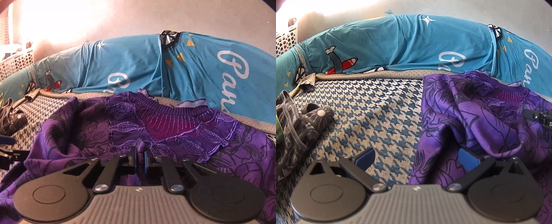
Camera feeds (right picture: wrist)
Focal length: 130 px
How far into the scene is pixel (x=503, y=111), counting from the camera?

23.3cm

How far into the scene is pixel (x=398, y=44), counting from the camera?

31.5cm

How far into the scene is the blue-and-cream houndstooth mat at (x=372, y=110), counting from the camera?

23.5cm

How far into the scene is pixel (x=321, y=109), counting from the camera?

20.2cm

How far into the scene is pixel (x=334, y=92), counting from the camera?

29.0cm

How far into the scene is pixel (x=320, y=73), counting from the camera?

37.1cm

